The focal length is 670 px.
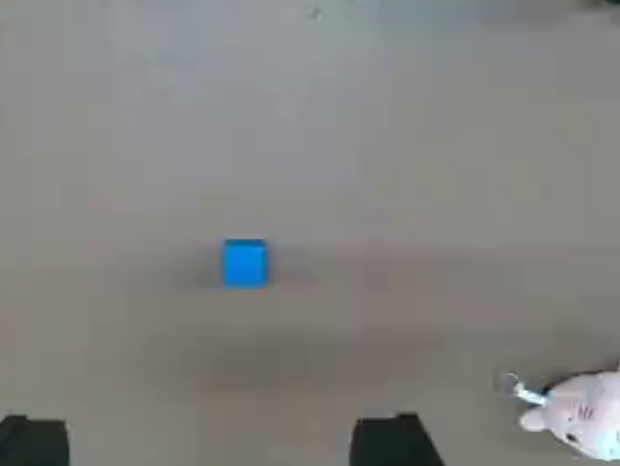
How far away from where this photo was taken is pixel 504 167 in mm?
609

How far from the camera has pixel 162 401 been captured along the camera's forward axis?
628 millimetres

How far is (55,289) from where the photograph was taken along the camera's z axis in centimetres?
60.5

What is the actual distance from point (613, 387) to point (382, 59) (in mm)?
347

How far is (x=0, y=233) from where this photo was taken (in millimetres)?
594

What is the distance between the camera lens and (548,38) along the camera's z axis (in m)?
0.592

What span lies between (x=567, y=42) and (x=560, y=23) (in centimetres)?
1.7

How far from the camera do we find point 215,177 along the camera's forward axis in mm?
596

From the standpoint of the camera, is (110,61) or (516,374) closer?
(110,61)

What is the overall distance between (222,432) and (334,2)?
410 millimetres

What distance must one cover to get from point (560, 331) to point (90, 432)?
17.95 inches

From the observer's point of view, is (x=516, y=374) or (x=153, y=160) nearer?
(x=153, y=160)

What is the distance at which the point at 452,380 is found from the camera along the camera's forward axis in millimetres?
640

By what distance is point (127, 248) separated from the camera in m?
0.602

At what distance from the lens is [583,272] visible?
629mm

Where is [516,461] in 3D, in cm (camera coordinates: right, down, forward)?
(19.6, 21.9, 65.7)

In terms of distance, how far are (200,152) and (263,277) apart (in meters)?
0.126

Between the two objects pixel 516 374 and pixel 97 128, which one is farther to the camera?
pixel 516 374

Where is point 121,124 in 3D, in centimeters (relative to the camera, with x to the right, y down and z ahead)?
(-17.0, -9.7, 58.4)

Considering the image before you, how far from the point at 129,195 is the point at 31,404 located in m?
0.227

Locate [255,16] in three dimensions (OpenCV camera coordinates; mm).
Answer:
(-49, -189, 575)
